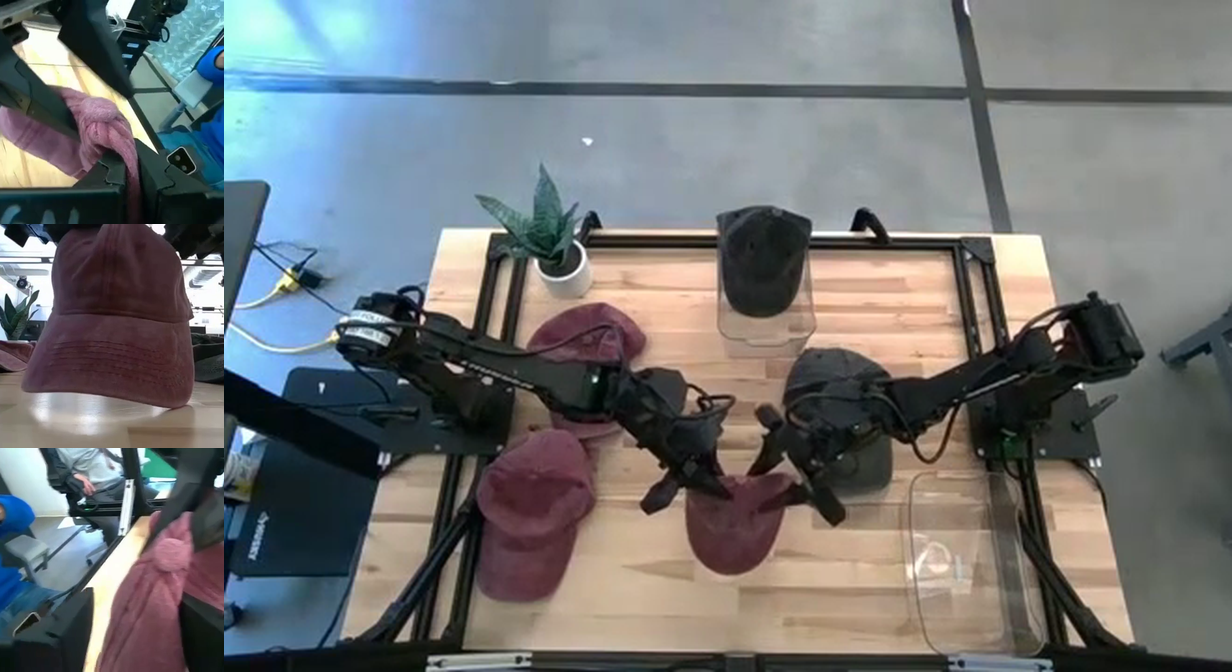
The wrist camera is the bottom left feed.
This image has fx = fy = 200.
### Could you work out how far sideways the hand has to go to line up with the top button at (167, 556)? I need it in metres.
Roughly 0.014 metres to the right for the top button at (167, 556).

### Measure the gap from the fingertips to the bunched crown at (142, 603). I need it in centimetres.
Estimated at 1.9 centimetres.

